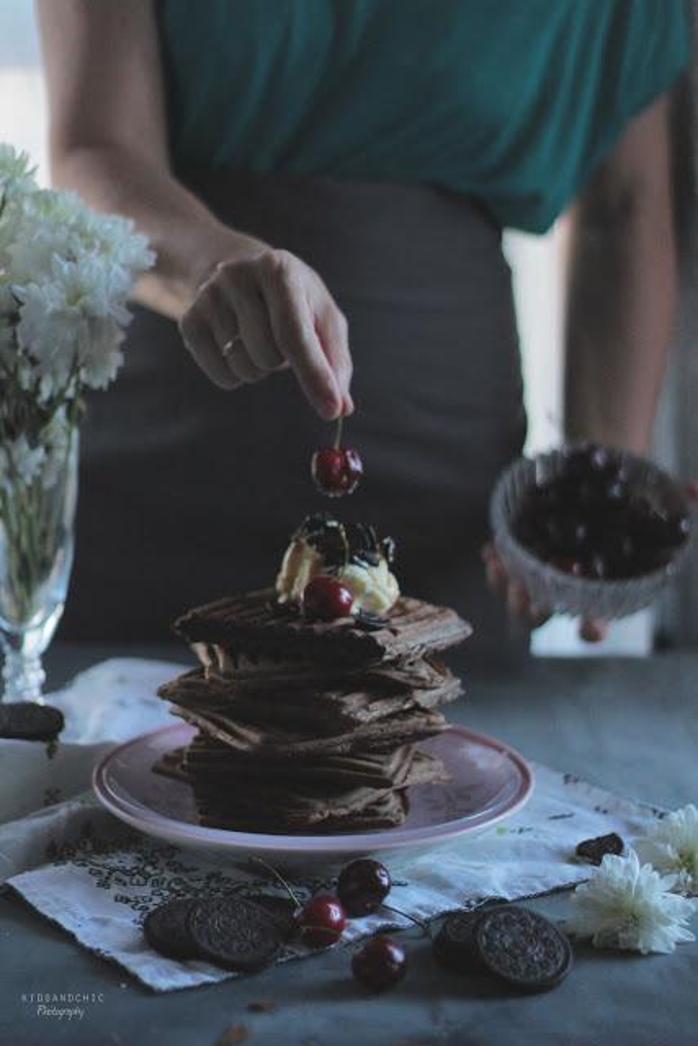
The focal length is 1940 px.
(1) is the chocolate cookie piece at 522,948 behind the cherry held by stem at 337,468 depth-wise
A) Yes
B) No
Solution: B
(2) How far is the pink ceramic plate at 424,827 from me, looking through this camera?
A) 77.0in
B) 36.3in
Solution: B
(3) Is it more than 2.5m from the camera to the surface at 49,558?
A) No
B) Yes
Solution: A
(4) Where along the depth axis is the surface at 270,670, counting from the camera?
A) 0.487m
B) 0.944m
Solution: B
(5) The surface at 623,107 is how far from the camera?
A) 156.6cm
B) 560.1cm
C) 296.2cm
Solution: A
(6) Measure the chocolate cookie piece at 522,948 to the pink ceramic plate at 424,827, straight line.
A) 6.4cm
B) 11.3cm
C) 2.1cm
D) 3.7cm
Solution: B
